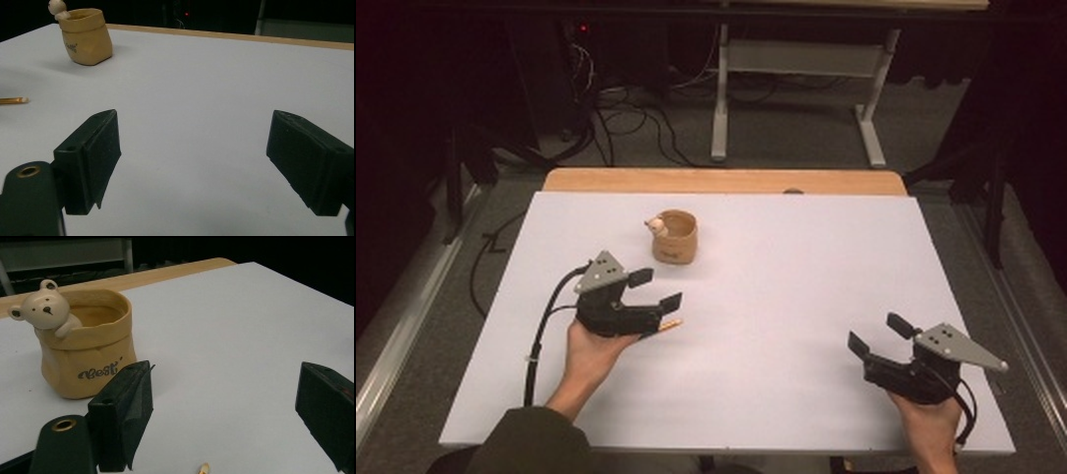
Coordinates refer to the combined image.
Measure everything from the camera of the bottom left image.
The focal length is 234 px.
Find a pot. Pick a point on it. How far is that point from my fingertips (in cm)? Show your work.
Where the fingertips would meet: pixel (221, 382), depth ~ 11.4 cm
Pot: pixel (87, 351), depth ~ 18.6 cm
Ahead = object depth - fingertip depth = 18.6 - 11.4 = 7.2 cm
Right of the fingertips ~ -10.1 cm
Down from the fingertips ~ -2.0 cm
Distance = sqrt(ahead**2 + right**2 + down**2) = sqrt(7.2**2 + (-10.1)**2 + (-2.0)**2) = 12.6 cm
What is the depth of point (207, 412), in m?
0.23
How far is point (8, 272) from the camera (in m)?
1.32
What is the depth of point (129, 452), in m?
0.08
